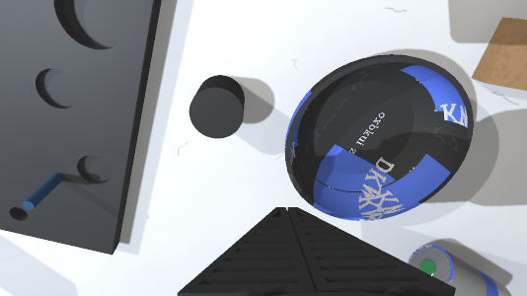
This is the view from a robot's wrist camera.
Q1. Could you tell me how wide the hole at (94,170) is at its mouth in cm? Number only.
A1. 1.9

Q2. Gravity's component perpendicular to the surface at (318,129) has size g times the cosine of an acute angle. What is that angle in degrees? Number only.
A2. 0

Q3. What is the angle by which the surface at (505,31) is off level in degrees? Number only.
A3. 89

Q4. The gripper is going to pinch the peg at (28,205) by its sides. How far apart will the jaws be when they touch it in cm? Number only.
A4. 0.6

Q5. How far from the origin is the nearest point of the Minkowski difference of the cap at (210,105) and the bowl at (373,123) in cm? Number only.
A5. 2.2

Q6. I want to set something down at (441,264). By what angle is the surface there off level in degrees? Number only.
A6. 90

